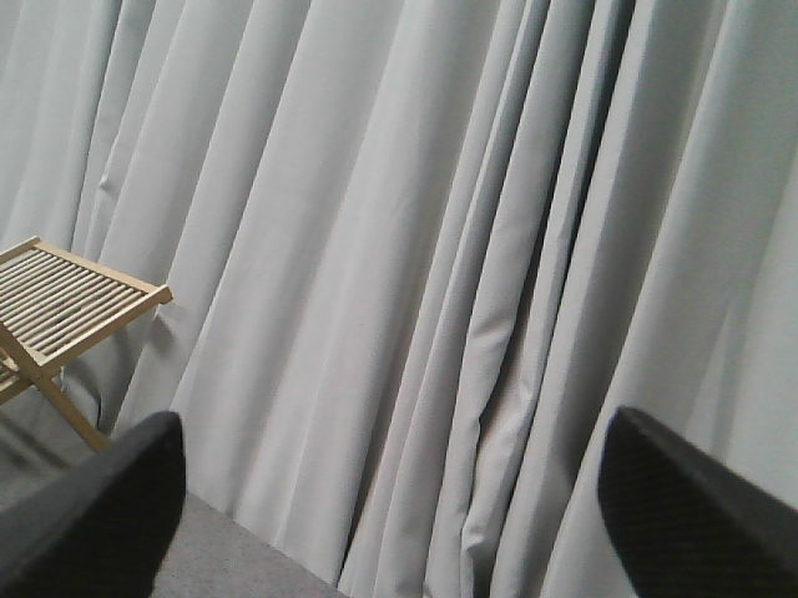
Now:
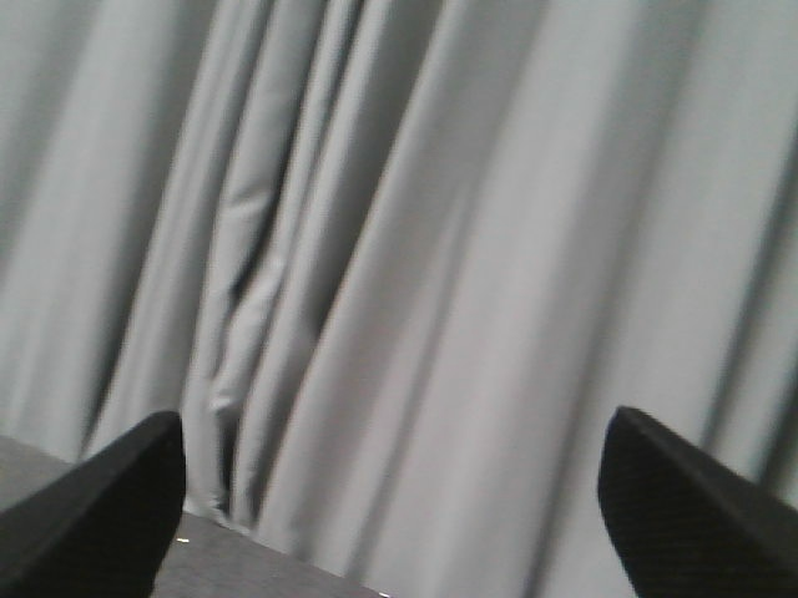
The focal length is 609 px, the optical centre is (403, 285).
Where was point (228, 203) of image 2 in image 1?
[474, 333]
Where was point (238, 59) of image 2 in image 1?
[484, 201]
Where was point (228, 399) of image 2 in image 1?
[481, 536]
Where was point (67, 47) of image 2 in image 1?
[336, 204]
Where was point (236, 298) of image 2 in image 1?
[485, 429]
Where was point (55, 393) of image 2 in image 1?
[317, 515]
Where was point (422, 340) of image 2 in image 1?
hidden
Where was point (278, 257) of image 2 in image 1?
[526, 388]
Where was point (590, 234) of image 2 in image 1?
out of view
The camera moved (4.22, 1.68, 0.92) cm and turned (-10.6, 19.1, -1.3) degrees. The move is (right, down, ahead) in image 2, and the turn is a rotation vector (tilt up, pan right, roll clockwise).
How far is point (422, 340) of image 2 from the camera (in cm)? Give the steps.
Same point in image 1: hidden, so can't triangulate
Depth: about 66.2 cm
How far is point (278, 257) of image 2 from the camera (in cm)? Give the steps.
Same point in image 1: (526, 388)
Lens distortion: small
With the camera's turn undone = (526, 388) rotated by (10.6, -19.1, 1.3) degrees = (319, 273)
Disparity in x = 319 - 278 = 41 px
Pixels from centre = 319 - 403 = -84 px
Depth = (focal length * move right - pixels from centre * move ahead) / disparity = (609 * 4.22 - (-84) * 0.92) / 41 = (2569.98 - (-77.28)) / 41 = 2647.26 / 41 = 64.6 cm
